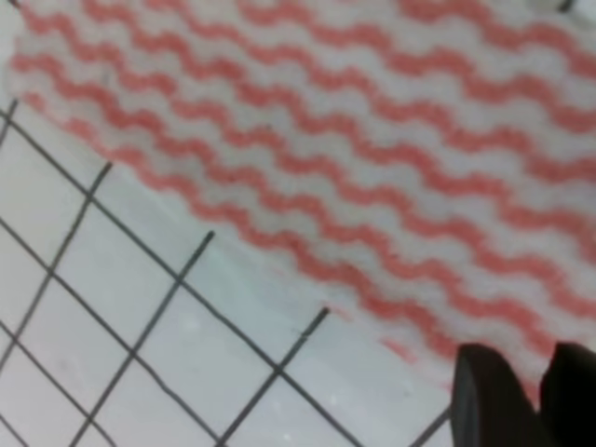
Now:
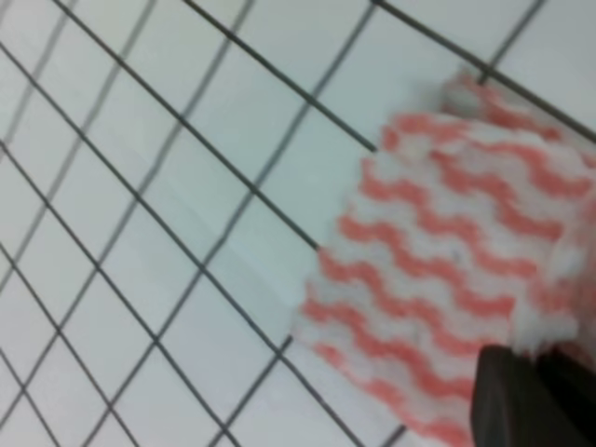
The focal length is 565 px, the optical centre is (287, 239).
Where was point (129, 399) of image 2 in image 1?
out of view
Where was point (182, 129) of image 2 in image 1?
out of view
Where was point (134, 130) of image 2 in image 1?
out of view
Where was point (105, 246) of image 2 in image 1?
out of view
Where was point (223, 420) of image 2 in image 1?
out of view
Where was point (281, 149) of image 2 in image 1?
out of view
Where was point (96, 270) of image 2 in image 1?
out of view
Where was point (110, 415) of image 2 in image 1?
out of view
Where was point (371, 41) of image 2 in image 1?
out of view
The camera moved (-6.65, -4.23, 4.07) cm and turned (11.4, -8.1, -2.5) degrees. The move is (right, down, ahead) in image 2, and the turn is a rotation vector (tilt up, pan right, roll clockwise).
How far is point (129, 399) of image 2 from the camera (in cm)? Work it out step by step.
Same point in image 1: out of view, so can't triangulate
Depth by eye ≈ 24.6 cm
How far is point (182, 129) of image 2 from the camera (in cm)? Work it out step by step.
Same point in image 1: out of view, so can't triangulate
Depth by eye ≈ 23.0 cm
